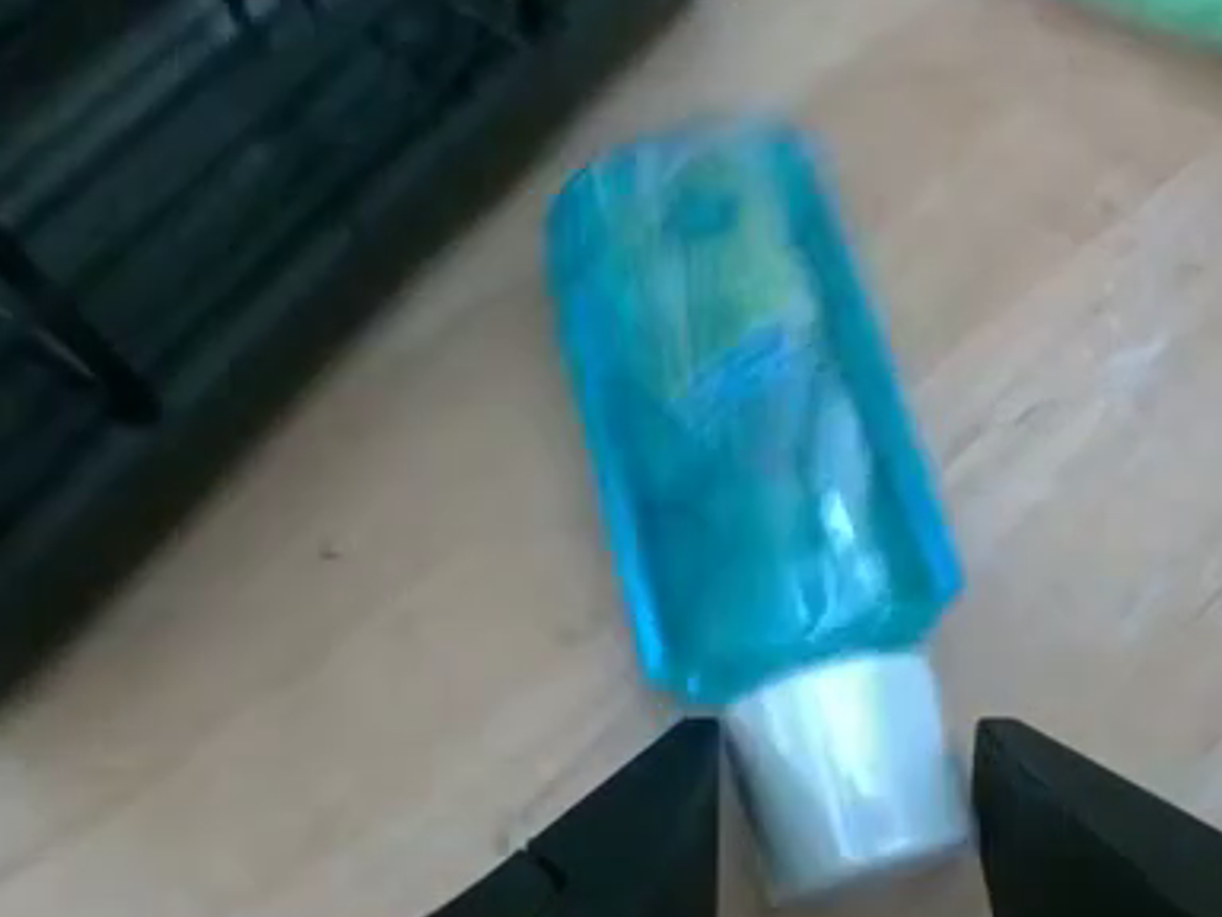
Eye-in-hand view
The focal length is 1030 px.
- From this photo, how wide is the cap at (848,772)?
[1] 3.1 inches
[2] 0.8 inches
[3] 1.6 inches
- [2]
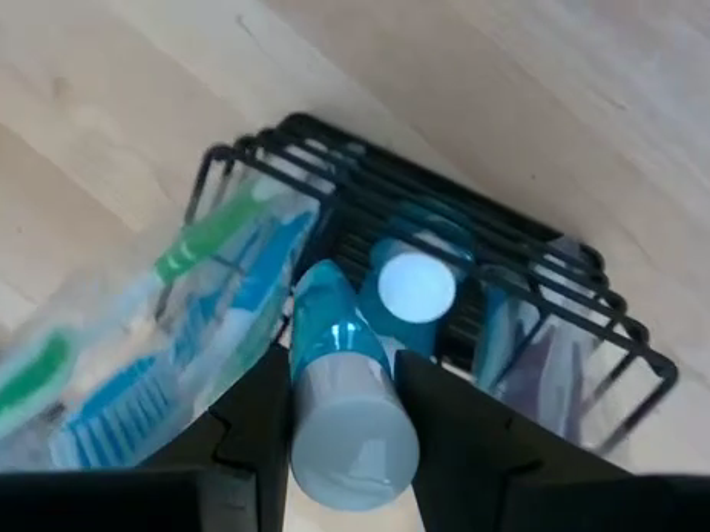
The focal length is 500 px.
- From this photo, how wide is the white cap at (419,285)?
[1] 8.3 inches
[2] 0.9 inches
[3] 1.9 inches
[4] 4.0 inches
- [2]
